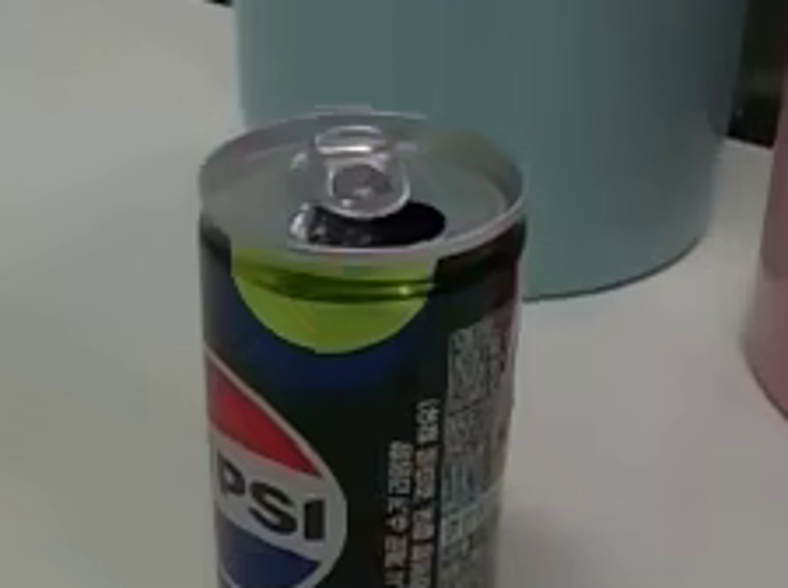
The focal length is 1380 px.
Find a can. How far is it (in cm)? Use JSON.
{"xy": [358, 320], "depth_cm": 20.2}
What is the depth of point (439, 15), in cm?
34.8
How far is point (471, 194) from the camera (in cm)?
21.8
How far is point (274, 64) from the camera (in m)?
0.388
